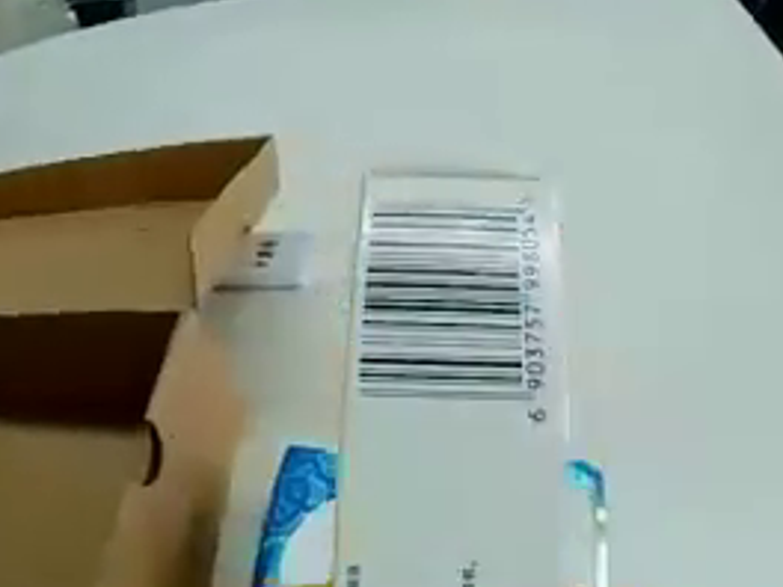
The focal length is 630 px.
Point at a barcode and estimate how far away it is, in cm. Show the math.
Position in the image: (449, 300)
Edge pixels: (362, 298), (534, 303)
Size in the image = √((534 - 362)² + (303 - 298)²) = 172 px
True size ≈ 2.4 cm
Depth = focal length × true size / size in the image = 630 × 2.4 / 172 = 8.8 cm
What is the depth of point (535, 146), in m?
0.405
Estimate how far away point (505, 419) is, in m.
0.080
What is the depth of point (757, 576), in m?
0.213
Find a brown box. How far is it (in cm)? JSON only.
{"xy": [34, 366], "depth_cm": 28.6}
